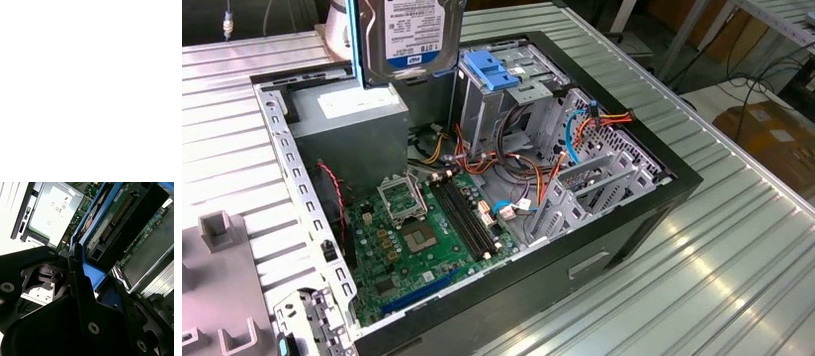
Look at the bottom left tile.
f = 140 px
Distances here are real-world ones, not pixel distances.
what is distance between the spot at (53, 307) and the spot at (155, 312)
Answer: Roughly 3.2 inches in a straight line.
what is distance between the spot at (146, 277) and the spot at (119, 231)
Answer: Roughly 11.5 inches in a straight line.
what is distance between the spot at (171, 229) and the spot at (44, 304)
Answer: Roughly 22.0 inches in a straight line.
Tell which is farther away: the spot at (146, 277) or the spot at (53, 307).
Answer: The spot at (146, 277), I'd say.
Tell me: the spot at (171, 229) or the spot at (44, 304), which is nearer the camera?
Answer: The closer one is the spot at (171, 229).
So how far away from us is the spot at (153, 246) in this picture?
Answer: Around 16.6 inches.
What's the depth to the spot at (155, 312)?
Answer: Around 4.4 inches.
